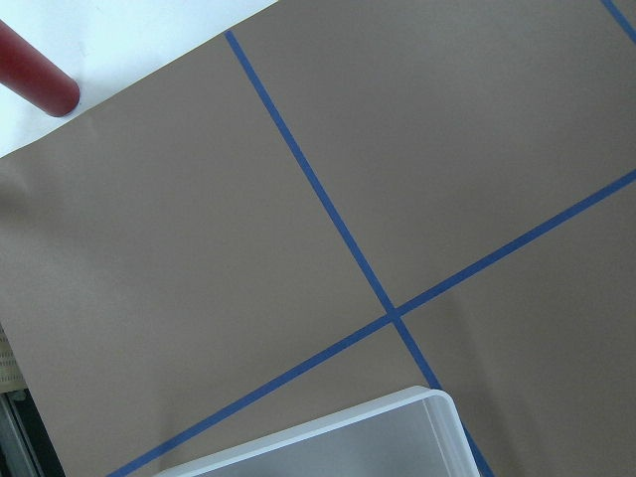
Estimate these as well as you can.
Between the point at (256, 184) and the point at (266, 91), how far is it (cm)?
approx. 11.6 cm
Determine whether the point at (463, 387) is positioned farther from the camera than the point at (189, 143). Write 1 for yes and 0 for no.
0
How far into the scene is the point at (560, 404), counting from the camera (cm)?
approx. 47.0 cm
